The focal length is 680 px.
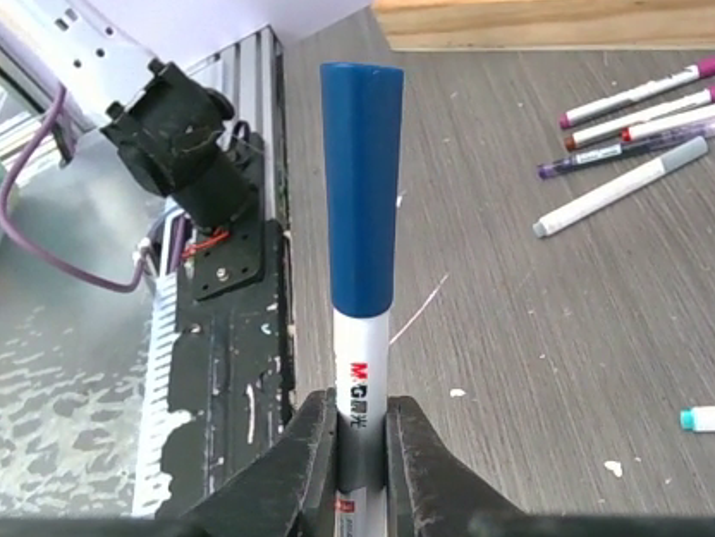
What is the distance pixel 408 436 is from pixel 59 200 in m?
0.81

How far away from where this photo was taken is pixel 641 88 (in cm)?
49.4

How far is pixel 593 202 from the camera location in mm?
453

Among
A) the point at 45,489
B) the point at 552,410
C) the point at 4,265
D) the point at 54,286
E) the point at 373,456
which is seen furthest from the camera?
the point at 4,265

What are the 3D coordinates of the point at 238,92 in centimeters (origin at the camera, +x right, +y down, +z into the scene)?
(-13.4, -19.7, 78.2)

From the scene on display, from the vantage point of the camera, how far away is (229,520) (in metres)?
0.08

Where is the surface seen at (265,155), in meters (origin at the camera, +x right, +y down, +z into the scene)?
(-0.089, -0.108, 0.672)

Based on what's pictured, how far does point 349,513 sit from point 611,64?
1.608 ft

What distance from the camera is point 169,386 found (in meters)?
0.54

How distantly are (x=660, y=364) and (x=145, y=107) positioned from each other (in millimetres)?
405

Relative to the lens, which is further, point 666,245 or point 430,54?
point 430,54

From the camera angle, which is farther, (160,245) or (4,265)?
(4,265)

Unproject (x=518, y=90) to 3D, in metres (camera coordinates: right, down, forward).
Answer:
(0.133, -0.146, 0.568)

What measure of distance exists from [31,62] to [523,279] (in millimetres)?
656

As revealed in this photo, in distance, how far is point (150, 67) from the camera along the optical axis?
20.64 inches

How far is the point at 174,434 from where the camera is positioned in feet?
1.66

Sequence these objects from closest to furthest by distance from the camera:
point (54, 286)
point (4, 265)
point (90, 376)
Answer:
point (90, 376) < point (54, 286) < point (4, 265)

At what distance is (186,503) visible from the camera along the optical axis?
46.0 centimetres

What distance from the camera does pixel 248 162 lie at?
66.9cm

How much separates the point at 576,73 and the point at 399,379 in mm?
291

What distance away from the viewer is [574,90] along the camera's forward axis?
0.54 meters

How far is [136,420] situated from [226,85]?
43.0 cm
